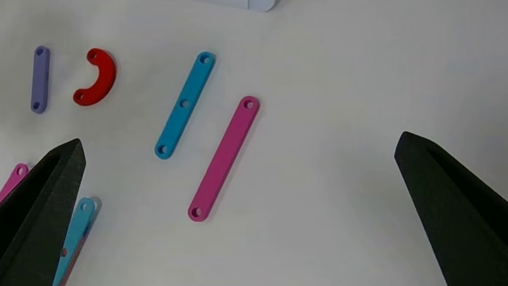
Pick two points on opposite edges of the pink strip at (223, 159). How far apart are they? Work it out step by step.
Physical size ≈ 13.1 cm
Endpoints: (194, 220), (254, 97)
Size in the image = √((254 − 194)² + (220 − 97)²) = 137 px
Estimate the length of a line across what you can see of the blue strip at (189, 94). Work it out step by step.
Physical size ≈ 12.0 cm
Endpoints: (160, 157), (209, 52)
Size in the image = √((209 − 160)² + (157 − 52)²) = 116 px
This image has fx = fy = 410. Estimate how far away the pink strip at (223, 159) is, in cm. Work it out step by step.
Distance from the camera = focal length × physical size ÷ size in the image = 410 × 13.1 ÷ 137 = 39.2 cm
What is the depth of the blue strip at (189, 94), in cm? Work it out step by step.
Distance from the camera = focal length × physical size ÷ size in the image = 410 × 12.0 ÷ 116 = 42.4 cm
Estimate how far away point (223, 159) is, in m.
0.383
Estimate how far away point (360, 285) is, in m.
0.324
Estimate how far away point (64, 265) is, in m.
0.412
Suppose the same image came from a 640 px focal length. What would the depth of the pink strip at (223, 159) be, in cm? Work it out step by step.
Distance from the camera = focal length × physical size ÷ size in the image = 640 × 13.1 ÷ 137 = 61.2 cm
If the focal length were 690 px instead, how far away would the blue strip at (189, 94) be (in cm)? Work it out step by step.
Distance from the camera = focal length × physical size ÷ size in the image = 690 × 12.0 ÷ 116 = 71.4 cm
